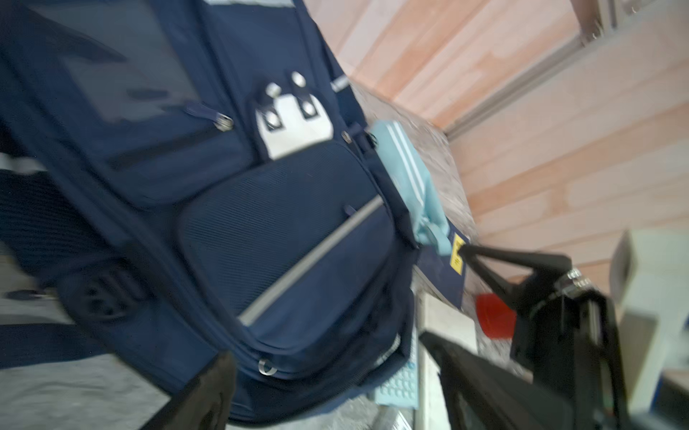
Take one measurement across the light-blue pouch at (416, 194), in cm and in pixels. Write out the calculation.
True span ≈ 25.3 cm
Edges: (384, 121), (444, 255)
Span in the image = √((444 − 384)² + (255 − 121)²) = 147 px
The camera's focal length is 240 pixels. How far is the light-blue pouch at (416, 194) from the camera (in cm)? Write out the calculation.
Distance from the camera = focal length × true span ÷ span in the image = 240 × 25.3 ÷ 147 = 41.3 cm
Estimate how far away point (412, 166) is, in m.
0.442
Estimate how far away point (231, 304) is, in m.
0.189
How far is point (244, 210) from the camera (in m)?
0.220
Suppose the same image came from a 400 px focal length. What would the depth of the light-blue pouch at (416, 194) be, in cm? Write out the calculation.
Distance from the camera = focal length × true span ÷ span in the image = 400 × 25.3 ÷ 147 = 68.8 cm
